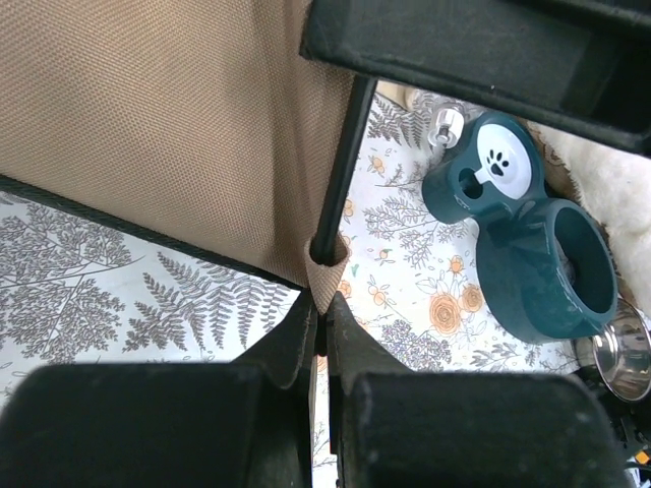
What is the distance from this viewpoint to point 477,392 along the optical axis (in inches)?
1.28

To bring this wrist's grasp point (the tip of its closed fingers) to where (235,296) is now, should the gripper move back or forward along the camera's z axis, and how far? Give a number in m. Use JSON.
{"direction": "forward", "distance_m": 0.154}

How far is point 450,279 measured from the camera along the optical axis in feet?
1.32

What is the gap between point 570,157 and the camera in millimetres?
436

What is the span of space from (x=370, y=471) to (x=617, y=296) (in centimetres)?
50.0

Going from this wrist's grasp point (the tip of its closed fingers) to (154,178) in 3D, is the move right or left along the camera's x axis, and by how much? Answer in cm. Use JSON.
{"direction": "left", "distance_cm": 5.2}

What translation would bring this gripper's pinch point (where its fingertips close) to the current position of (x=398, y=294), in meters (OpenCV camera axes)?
(0.068, 0.024, 0.222)

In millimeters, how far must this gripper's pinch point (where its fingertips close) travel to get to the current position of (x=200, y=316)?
169

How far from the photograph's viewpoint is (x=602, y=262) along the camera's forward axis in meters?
0.44

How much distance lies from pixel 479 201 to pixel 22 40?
0.38 m

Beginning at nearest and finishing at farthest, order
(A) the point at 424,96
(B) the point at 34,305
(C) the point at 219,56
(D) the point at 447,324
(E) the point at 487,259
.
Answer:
(C) the point at 219,56 < (B) the point at 34,305 < (D) the point at 447,324 < (E) the point at 487,259 < (A) the point at 424,96

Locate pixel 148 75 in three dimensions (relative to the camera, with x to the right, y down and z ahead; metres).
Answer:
(-0.050, -0.048, 0.109)

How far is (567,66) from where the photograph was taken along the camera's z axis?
0.297 feet

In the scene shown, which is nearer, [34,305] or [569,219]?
[34,305]

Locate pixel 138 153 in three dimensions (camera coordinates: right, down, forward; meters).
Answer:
(-0.056, -0.028, 0.117)

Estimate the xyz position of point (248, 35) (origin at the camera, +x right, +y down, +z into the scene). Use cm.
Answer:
(-2.2, -6.0, 11.2)

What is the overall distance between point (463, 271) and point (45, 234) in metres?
0.36

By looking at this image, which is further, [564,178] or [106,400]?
[564,178]

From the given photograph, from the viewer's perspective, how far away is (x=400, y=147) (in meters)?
0.41

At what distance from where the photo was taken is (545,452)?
1.16 inches

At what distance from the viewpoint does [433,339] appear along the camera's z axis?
378mm

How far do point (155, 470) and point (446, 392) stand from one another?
0.02 meters

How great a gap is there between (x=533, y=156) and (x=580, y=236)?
0.11 metres

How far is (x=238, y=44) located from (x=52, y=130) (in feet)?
0.19

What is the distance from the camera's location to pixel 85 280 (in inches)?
10.28

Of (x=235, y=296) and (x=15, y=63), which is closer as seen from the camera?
(x=15, y=63)

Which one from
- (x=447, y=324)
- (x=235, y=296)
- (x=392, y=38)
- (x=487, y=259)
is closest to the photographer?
(x=392, y=38)
